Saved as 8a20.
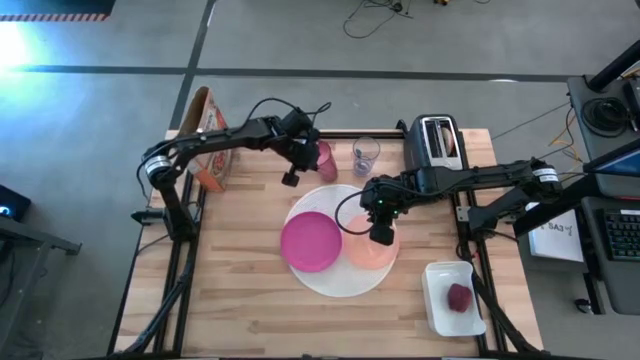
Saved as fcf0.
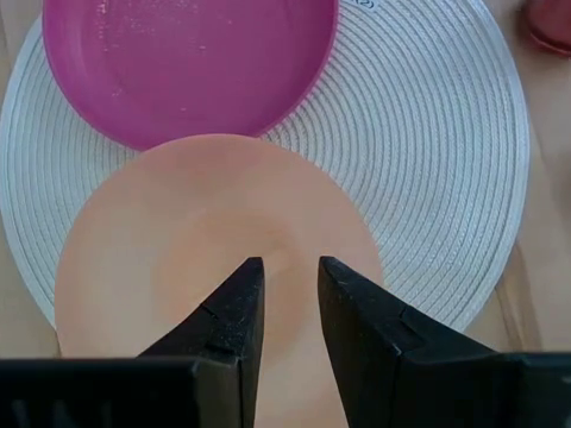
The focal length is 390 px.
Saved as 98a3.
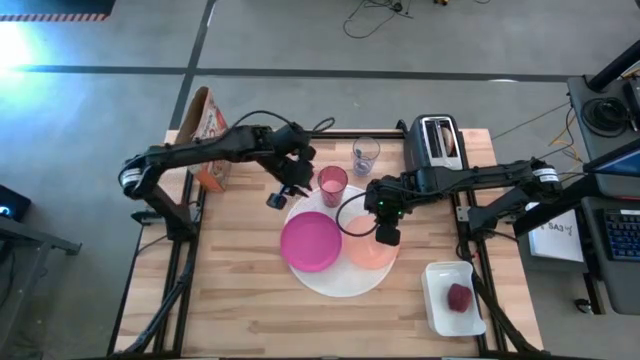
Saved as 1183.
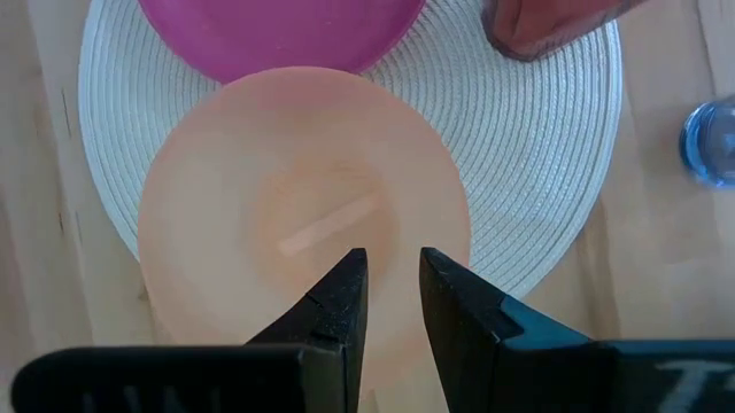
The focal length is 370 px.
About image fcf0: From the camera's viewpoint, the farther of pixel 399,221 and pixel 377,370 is pixel 399,221.
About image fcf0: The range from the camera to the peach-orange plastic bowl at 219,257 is 24.8 centimetres.
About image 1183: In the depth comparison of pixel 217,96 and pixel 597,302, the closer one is pixel 217,96.
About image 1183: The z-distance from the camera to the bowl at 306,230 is 23.8 centimetres.
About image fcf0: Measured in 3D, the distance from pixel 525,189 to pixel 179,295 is 24.5 centimetres.
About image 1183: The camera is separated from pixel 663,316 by 25.6 centimetres.
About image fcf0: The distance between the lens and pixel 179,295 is 25.2 centimetres.
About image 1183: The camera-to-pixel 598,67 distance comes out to 25.2 centimetres.
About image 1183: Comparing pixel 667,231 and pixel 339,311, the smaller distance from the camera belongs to pixel 339,311.
